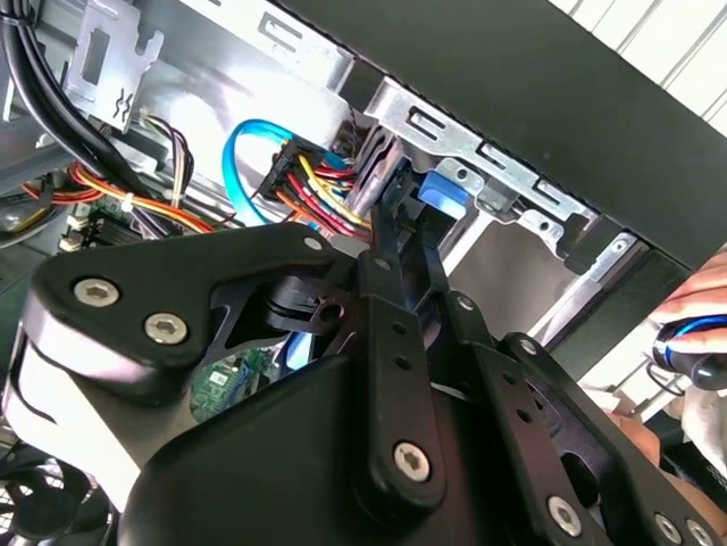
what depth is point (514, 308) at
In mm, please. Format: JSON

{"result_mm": 207}

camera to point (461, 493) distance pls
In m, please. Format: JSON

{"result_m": 0.071}

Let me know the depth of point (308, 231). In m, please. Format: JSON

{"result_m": 0.115}

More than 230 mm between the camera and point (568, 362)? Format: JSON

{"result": false}

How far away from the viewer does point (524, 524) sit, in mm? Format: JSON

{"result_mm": 64}

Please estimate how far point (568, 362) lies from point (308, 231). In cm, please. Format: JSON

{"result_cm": 11.4}

